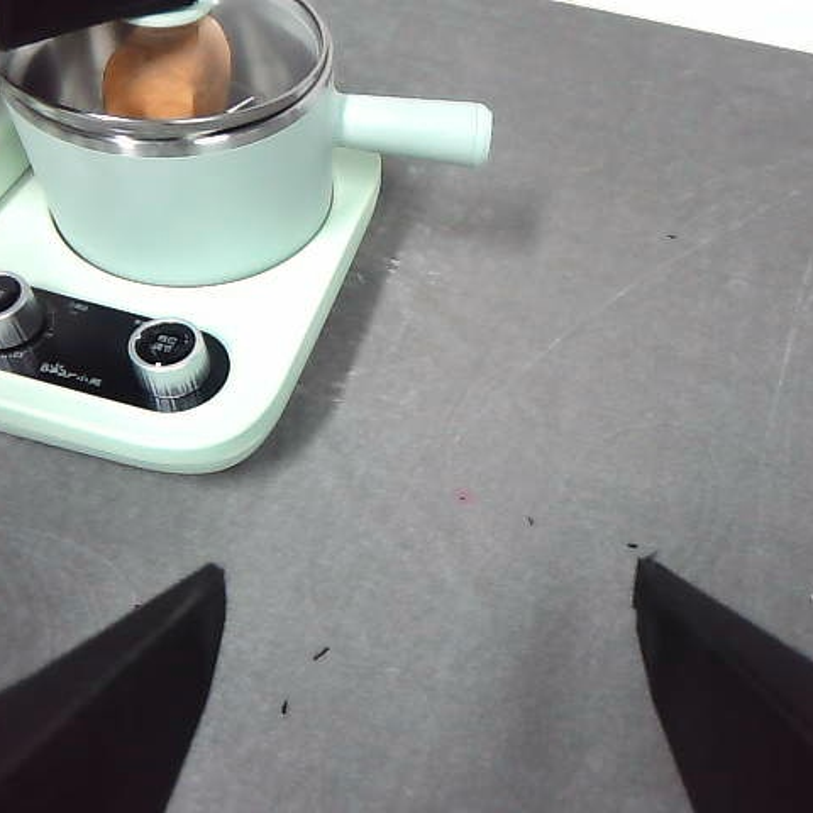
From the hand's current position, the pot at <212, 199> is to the left.
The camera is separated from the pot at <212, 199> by 13.9 inches.
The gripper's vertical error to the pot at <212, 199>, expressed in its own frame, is 1.3 inches up.
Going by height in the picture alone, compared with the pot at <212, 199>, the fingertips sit lower.
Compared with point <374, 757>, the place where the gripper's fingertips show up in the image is higher.
